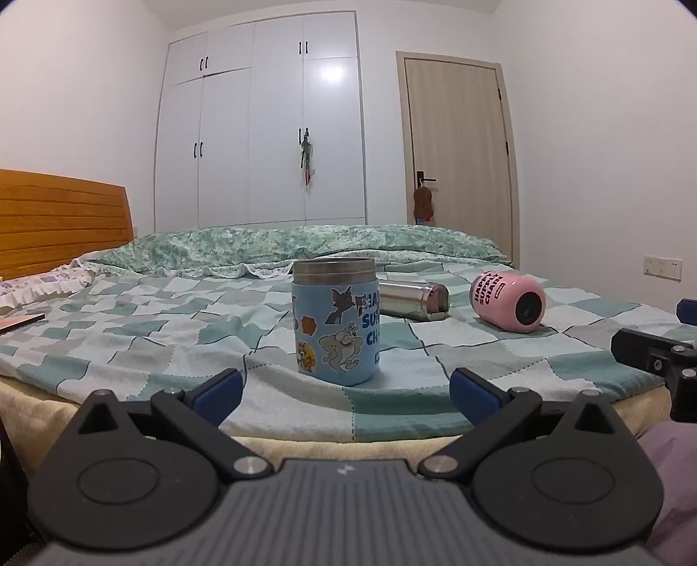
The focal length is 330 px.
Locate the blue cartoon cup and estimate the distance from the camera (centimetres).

(335, 320), 27.5 cm

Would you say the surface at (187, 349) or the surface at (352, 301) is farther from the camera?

the surface at (187, 349)

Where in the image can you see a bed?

(175, 330)

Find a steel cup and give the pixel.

(414, 301)

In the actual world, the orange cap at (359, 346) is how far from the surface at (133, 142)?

orange cap not visible

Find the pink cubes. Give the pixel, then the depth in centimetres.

no pink cubes in this image

